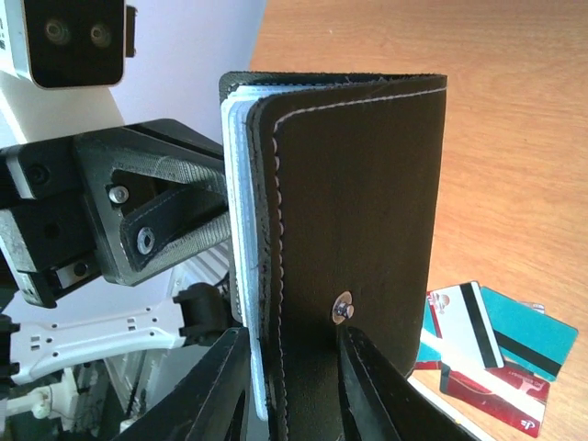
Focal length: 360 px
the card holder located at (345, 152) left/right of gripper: Right.
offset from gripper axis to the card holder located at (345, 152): 0.4 inches right, then 2.0 inches up.
